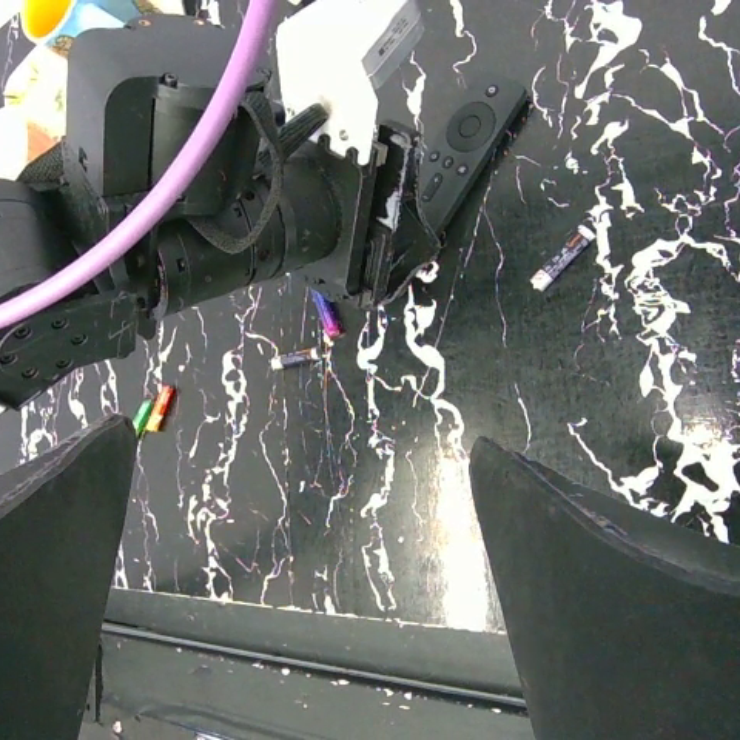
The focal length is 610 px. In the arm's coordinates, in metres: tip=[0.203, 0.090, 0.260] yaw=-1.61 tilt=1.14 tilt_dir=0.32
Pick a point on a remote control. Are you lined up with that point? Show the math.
Remote control: at (466, 142)
Going straight down, the gripper lands at: (562, 459)
Error right in the picture ≈ -0.043 m
Error up in the picture ≈ 0.204 m
Picture right, in the arm's axes = (cos(yaw), sin(yaw)) = (cos(-1.61), sin(-1.61)) = (-0.039, -0.999)
Picture up, in the arm's axes = (-sin(yaw), cos(yaw)) = (0.999, -0.039)
Move = error right × picture right + error up × picture up = -0.043 × (-0.039, -0.999) + 0.204 × (0.999, -0.039) = (0.205, 0.035) m
Goal = tip + move = (0.203, 0.090) + (0.205, 0.035) = (0.408, 0.125) m
Distance to move = √(0.205² + 0.035²) = 0.208 m
Lined up (within 0.02 m)? 0.208 ≥ 0.02, so no
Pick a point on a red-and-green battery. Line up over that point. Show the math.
Red-and-green battery: at (156, 412)
Going straight down, the gripper lands at: (562, 459)
Error right in the picture ≈ -0.336 m
Error up in the picture ≈ 0.045 m
Picture right, in the arm's axes = (cos(yaw), sin(yaw)) = (cos(-1.61), sin(-1.61)) = (-0.039, -0.999)
Picture up, in the arm's axes = (-sin(yaw), cos(yaw)) = (0.999, -0.039)
Move = error right × picture right + error up × picture up = -0.336 × (-0.039, -0.999) + 0.045 × (0.999, -0.039) = (0.058, 0.334) m
Goal = tip + move = (0.203, 0.090) + (0.058, 0.334) = (0.261, 0.424) m
Distance to move = √(0.058² + 0.334²) = 0.339 m
Lined up to begin with (within 0.02 m)? 0.339 ≥ 0.02, so no
